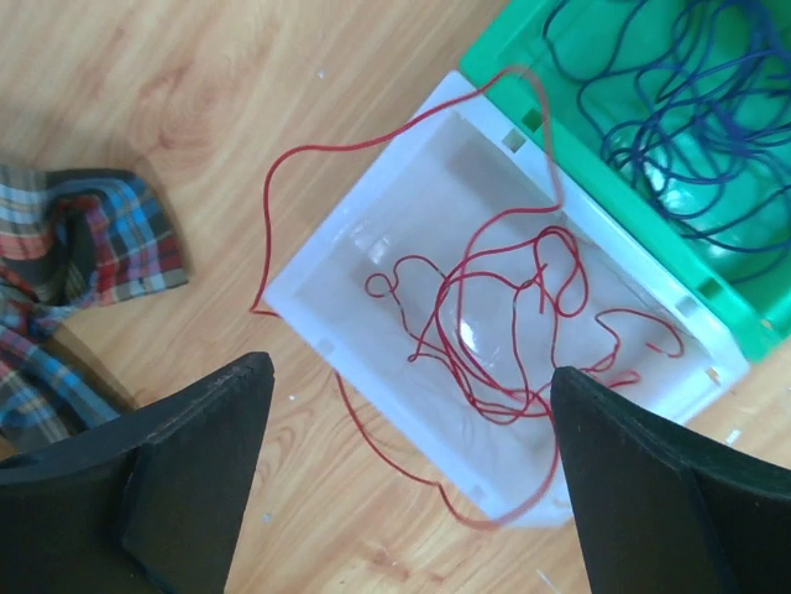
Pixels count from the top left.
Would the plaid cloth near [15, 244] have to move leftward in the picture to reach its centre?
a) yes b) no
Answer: b
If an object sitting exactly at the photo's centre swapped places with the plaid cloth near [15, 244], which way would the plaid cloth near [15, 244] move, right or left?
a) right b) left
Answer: a
